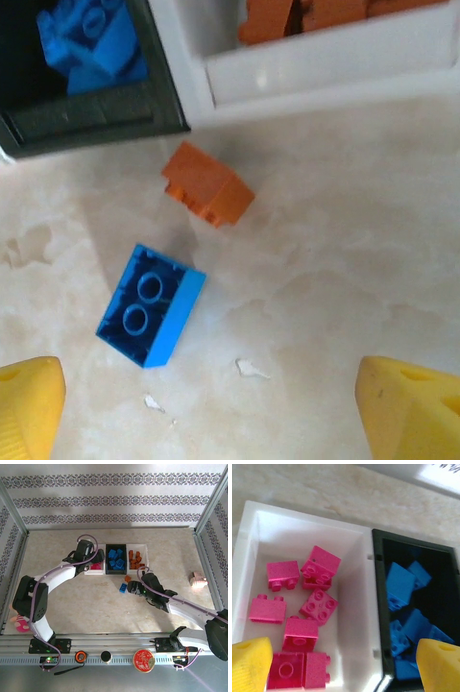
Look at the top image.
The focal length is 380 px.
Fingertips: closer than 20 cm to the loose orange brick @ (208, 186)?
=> yes
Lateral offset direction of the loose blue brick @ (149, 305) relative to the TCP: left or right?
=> left
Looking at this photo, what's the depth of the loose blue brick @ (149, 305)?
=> 17.3 cm
